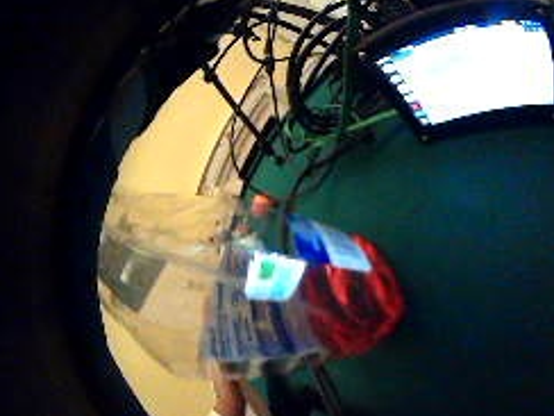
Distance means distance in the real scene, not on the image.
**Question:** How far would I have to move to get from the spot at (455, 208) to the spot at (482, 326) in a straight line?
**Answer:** 3.2 inches

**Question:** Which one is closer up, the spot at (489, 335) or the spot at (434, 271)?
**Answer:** the spot at (489, 335)

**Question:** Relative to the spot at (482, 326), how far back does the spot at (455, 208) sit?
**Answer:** 1.7 inches

